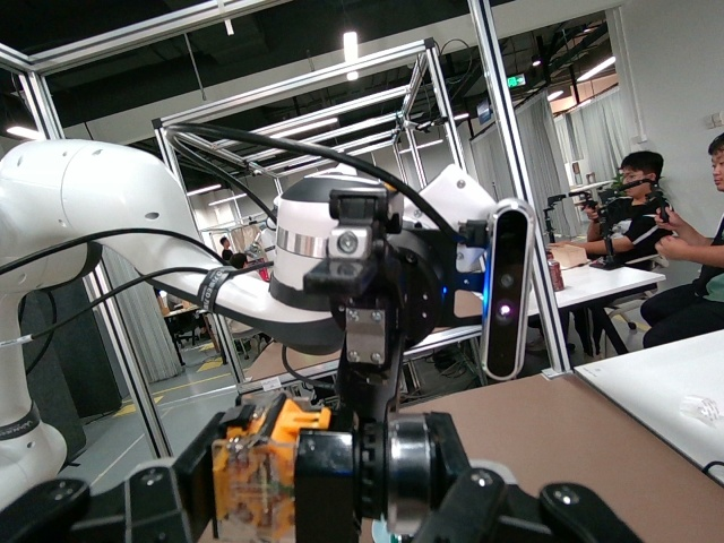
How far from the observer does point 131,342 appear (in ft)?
3.905

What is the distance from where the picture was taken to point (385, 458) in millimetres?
127

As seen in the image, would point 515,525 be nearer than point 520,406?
Yes

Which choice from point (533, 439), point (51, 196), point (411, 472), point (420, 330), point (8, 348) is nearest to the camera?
point (411, 472)

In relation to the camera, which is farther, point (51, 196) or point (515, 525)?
point (51, 196)

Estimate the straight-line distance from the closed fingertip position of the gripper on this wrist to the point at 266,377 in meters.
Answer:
1.935

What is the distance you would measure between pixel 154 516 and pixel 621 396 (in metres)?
1.168

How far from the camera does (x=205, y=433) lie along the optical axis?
13.6 centimetres

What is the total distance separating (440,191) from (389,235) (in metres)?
0.043

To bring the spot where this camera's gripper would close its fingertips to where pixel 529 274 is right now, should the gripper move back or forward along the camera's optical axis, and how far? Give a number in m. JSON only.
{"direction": "forward", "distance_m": 0.083}

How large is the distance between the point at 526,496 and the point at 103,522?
0.104 m

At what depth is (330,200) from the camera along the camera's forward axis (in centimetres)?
21.8

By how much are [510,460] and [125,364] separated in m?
0.998

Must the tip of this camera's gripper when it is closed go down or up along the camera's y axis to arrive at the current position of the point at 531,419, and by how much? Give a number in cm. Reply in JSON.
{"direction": "down", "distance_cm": 28.7}

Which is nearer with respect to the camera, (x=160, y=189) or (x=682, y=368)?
(x=160, y=189)

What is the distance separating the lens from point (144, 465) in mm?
124

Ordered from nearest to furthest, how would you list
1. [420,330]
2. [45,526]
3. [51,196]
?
1. [45,526]
2. [420,330]
3. [51,196]

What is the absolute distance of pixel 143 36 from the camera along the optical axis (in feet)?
4.045

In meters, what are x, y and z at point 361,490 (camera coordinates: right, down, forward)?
(-0.001, 0.062, 0.125)

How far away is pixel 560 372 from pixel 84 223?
47.52 inches

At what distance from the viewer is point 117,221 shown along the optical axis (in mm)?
407

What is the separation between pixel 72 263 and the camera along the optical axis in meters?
0.471

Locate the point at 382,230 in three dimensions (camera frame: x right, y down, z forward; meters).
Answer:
(0.009, -0.021, 0.217)

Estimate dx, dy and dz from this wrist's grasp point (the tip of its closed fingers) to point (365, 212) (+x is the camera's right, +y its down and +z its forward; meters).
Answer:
(0.011, -0.089, 0.047)

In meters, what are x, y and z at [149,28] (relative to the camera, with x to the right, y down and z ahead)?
(-0.608, -0.692, 1.226)

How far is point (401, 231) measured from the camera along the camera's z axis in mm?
262

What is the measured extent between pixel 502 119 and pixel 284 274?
1.012 meters
